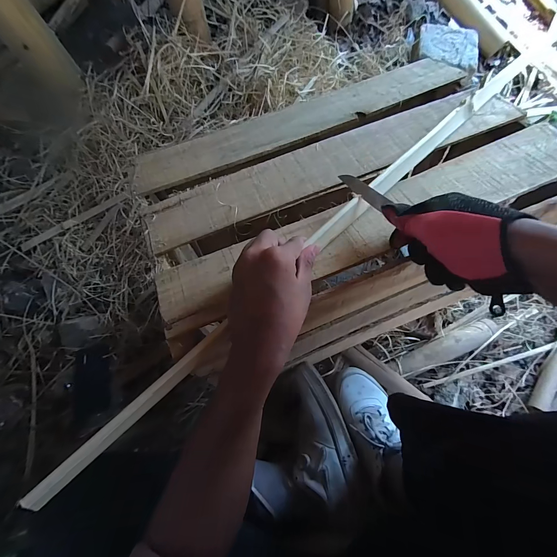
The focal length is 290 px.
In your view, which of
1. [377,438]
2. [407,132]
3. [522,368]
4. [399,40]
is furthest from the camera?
[399,40]

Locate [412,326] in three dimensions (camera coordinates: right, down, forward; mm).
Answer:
(328, 117, 702)

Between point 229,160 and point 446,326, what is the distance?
0.642 metres

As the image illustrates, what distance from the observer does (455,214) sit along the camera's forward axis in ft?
0.824

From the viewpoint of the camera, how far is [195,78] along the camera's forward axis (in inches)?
33.52

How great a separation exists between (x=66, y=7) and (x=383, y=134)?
1241 mm

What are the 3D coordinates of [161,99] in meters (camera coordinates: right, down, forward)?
(-0.338, -0.517, 0.828)

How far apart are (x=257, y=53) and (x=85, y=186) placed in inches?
25.87

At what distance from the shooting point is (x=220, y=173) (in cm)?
44.5

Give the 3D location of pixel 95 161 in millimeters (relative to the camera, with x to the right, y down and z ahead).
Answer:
(-521, -332, 813)

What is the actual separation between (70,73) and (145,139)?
0.295 metres

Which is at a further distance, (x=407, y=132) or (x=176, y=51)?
(x=176, y=51)

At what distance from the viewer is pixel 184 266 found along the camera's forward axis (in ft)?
1.173

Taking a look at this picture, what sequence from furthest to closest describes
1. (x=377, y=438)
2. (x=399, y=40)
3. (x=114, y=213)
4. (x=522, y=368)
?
(x=399, y=40) → (x=114, y=213) → (x=522, y=368) → (x=377, y=438)

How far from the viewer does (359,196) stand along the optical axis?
0.354 meters

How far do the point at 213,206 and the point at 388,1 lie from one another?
127.8 centimetres

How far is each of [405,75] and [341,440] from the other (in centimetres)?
65.5

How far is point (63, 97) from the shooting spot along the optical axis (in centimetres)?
80.5

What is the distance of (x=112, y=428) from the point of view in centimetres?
26.8

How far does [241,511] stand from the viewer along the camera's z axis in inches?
11.90

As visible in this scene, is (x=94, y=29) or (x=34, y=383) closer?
(x=34, y=383)

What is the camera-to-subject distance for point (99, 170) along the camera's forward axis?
816 millimetres
